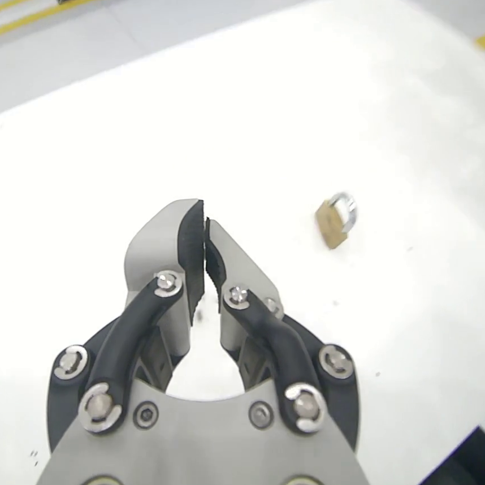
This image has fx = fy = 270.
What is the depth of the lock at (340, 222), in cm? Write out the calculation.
Real size ≈ 4.1 cm
Edge pixels: (328, 199), (347, 236)
Apparent size = √((347 − 328)² + (236 − 199)²) = 42 px
Distance from the camera = focal length × real size / apparent size = 270 × 4.1 / 42 = 26.4 cm
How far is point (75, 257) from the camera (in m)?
0.281
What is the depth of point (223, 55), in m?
0.417
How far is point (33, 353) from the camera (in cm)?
24.3
